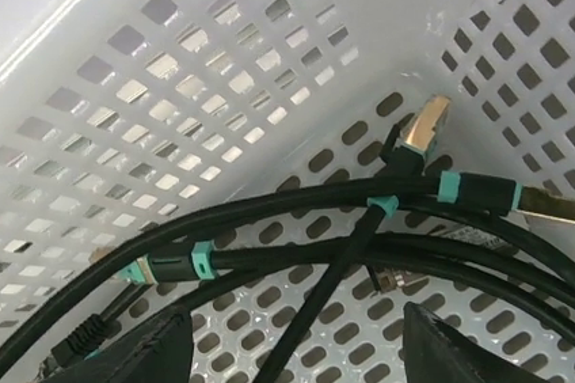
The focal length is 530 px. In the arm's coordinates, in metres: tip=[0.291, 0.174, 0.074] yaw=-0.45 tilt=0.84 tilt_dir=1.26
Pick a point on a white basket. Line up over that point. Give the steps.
White basket: at (153, 72)
Where the gripper would land: (303, 309)
Error right in the image ≈ -0.034 m
Error up in the image ≈ 0.066 m
Image right, in the arm's axes = (cos(yaw), sin(yaw)) = (cos(-0.45), sin(-0.45)) = (0.900, -0.435)
Image up, in the arm's axes = (-sin(yaw), cos(yaw)) = (0.435, 0.900)
Move = error right * image right + error up * image up = -0.034 * (0.900, -0.435) + 0.066 * (0.435, 0.900) = (-0.002, 0.074) m
Target = tip + move = (0.291, 0.174) + (-0.002, 0.074) = (0.289, 0.248) m
Distance to move = sqrt((-0.002)^2 + 0.074^2) = 0.074 m
Already lined up (within 0.02 m)? 0.074 >= 0.02, so no
